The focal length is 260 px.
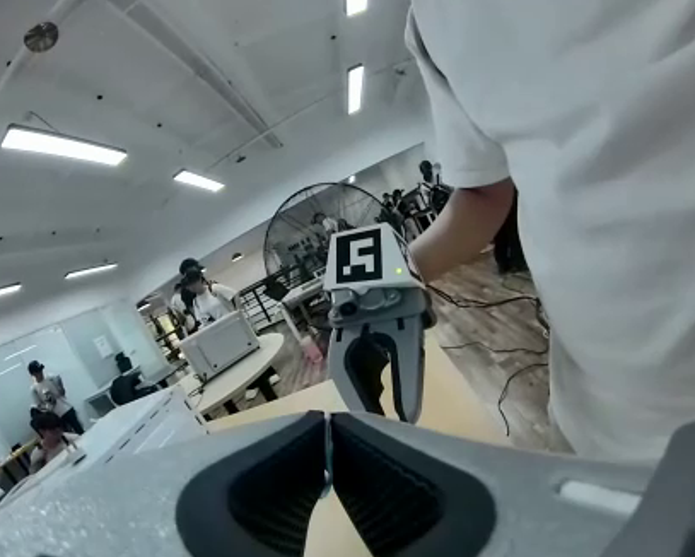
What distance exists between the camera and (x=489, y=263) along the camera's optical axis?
10.624ft

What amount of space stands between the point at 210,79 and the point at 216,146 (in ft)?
6.003

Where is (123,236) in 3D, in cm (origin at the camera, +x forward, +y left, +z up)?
(461.7, 505.6, 99.4)

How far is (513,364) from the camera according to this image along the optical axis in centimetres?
149.8

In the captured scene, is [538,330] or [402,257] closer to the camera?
[402,257]

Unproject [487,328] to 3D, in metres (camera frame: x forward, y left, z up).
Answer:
(2.000, -1.170, -0.413)

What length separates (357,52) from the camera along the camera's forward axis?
309.1cm

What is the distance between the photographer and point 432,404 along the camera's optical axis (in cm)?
49.5

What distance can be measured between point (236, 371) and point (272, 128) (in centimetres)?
401.6

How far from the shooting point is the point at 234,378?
47.70 inches

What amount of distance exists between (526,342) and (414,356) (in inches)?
73.91

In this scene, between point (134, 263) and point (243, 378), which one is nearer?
point (243, 378)

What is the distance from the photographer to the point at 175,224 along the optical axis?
4779 millimetres

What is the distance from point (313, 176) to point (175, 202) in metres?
3.025

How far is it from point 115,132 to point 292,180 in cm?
331.6

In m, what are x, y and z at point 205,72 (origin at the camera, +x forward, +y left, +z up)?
(2.181, 1.532, 2.326)

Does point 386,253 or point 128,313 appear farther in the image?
point 128,313

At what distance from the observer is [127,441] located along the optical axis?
30.6cm

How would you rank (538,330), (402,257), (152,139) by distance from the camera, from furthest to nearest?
(152,139) → (538,330) → (402,257)

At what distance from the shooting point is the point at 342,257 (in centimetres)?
26.5

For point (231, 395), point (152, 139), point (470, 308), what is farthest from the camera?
point (152, 139)

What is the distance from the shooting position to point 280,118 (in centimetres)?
410.7

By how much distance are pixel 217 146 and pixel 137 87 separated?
210.2cm
